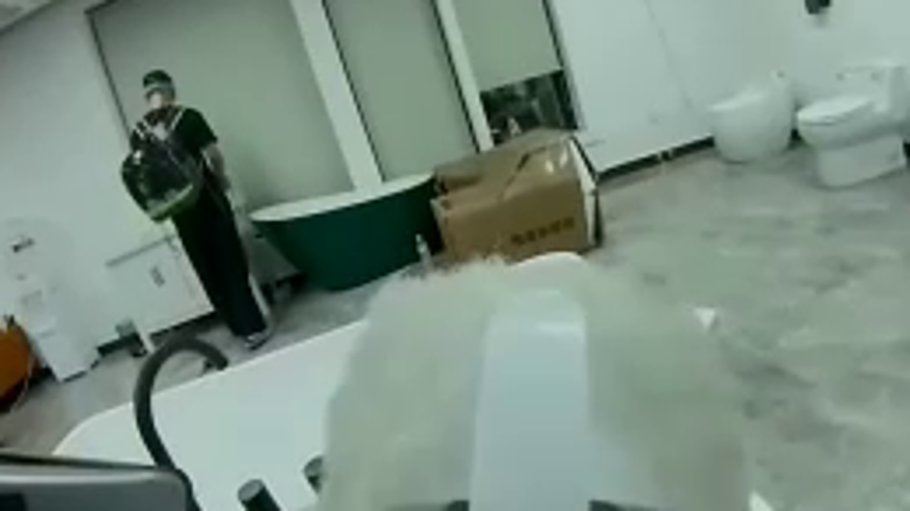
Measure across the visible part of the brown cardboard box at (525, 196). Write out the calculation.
Real size: about 85.4 cm
Opposite edges: (435, 211), (594, 185)
Size in the image = sqrt((594 - 435)^2 + (211 - 185)^2) = 161 px
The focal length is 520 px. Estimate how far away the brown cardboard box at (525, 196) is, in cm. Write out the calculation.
Depth = focal length * real size / size in the image = 520 * 85.4 / 161 = 275.8 cm
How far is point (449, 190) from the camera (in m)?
3.338
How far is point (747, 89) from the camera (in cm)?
371.3
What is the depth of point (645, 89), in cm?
413.7
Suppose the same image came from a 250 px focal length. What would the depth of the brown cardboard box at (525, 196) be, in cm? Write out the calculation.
Depth = focal length * real size / size in the image = 250 * 85.4 / 161 = 132.6 cm
